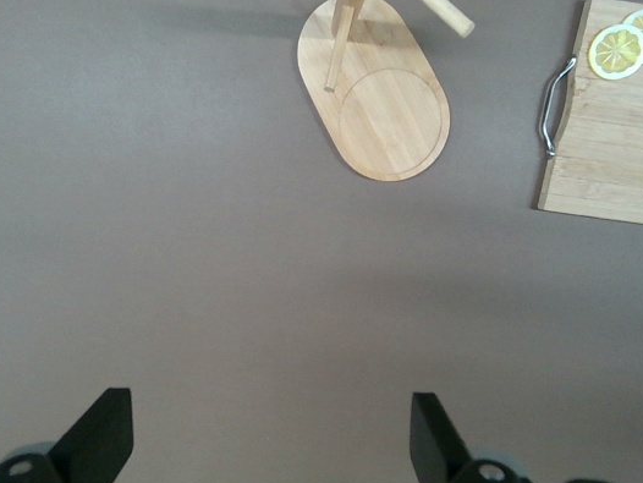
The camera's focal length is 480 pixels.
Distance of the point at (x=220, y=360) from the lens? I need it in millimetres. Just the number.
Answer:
611
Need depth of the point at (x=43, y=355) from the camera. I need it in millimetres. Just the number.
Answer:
600
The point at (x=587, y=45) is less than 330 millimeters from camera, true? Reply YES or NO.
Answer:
NO
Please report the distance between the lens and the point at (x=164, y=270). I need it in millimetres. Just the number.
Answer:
584
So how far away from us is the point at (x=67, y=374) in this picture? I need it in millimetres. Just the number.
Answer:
607
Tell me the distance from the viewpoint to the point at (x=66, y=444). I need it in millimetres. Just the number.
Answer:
114
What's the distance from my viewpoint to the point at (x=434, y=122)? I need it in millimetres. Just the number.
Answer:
554
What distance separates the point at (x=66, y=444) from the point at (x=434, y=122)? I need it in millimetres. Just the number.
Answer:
516
